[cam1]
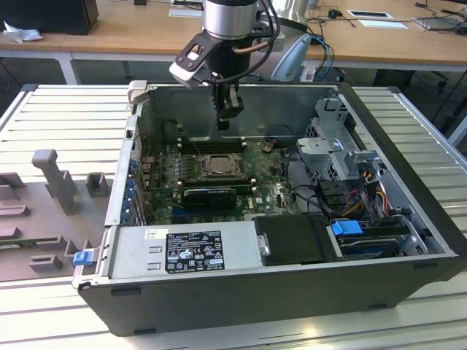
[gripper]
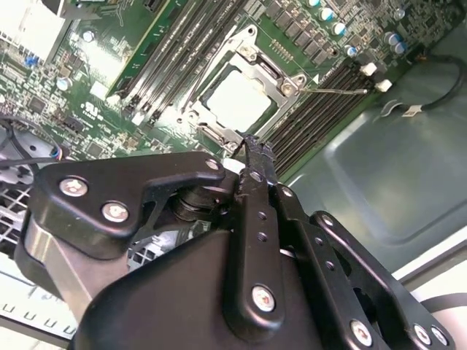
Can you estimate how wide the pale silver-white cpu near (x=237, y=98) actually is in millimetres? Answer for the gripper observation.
~45 mm
